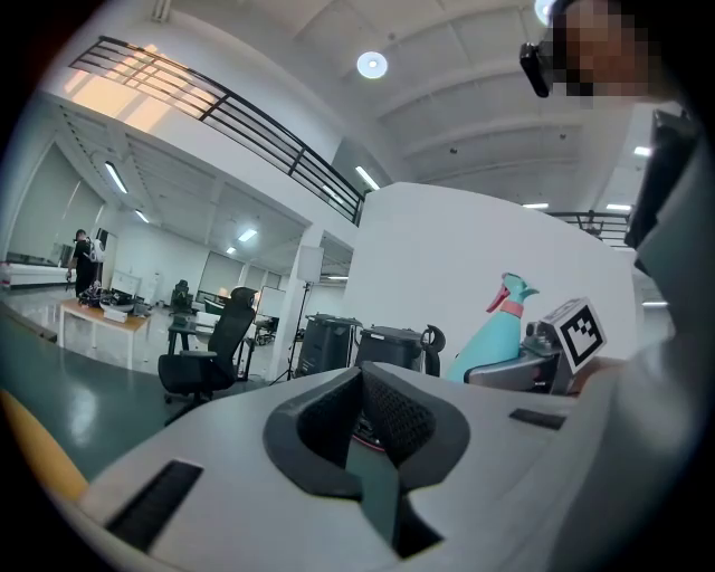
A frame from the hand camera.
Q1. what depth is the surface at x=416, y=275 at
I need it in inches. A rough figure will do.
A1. 84 inches

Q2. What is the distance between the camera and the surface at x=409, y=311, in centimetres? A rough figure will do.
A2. 207 centimetres

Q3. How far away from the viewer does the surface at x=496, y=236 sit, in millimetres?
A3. 1658 millimetres

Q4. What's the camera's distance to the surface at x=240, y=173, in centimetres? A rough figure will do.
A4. 148 centimetres

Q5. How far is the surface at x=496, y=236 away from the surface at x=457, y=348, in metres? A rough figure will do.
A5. 1.40 metres

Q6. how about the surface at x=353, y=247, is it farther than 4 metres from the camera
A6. no

